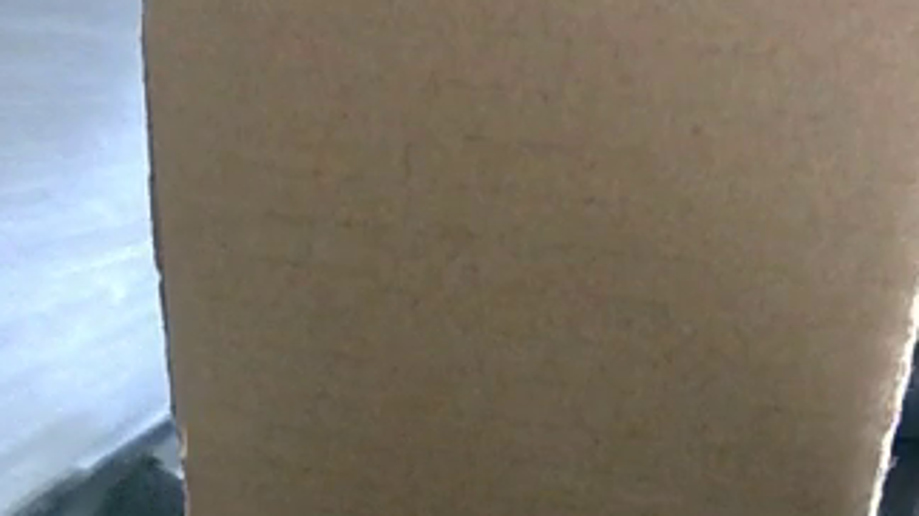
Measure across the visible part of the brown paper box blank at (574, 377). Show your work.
Real size ≈ 5.8 cm
Opposite edges: (174, 377), (900, 377)
Size in the image = 900 - 174 = 726 px
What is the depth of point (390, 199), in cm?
8.2
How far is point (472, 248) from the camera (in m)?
0.08
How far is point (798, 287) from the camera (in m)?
0.08
